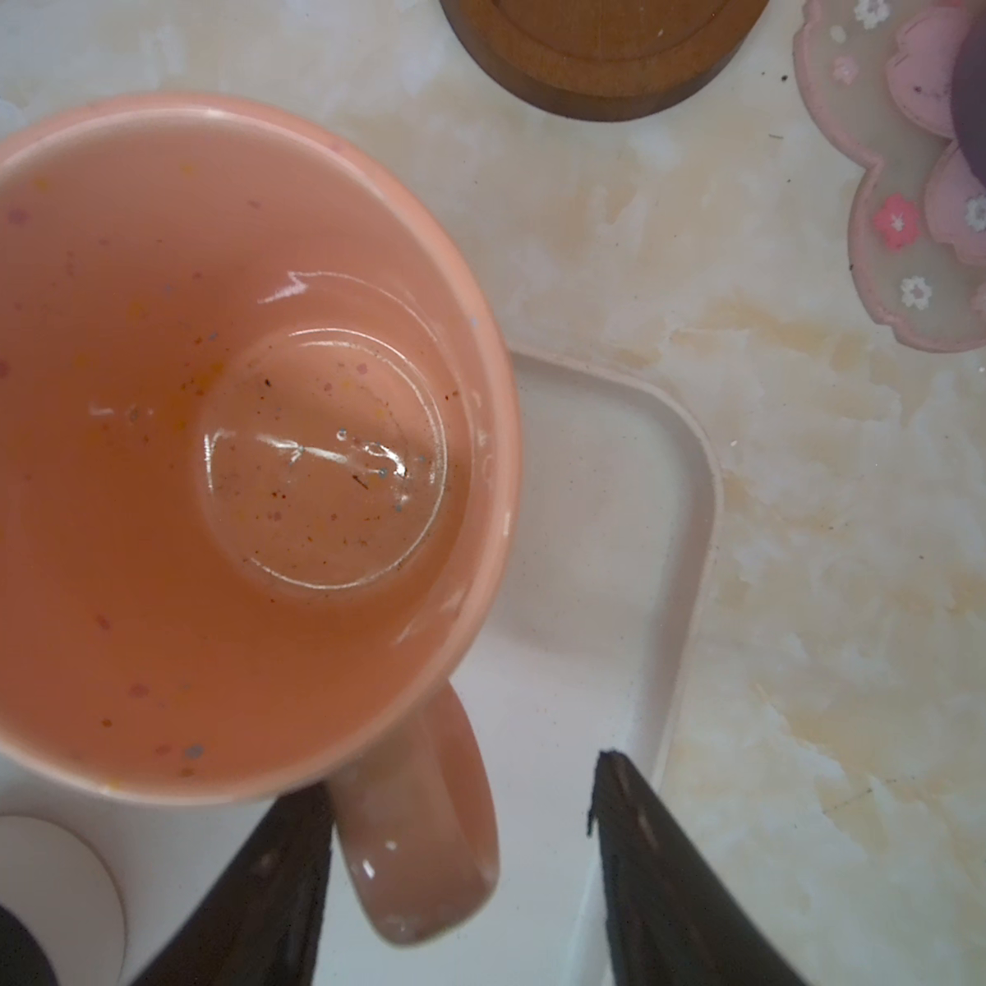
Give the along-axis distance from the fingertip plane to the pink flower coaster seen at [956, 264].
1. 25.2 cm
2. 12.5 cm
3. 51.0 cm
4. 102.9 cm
2. 12.5 cm
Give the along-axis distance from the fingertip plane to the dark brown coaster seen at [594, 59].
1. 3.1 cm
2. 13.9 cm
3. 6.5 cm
2. 13.9 cm
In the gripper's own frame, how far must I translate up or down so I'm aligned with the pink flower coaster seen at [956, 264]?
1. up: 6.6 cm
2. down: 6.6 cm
1. up: 6.6 cm
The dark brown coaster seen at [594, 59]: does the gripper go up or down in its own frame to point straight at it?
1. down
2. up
2. up
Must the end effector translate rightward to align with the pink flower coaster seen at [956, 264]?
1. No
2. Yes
2. Yes
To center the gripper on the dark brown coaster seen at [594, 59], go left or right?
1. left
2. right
2. right
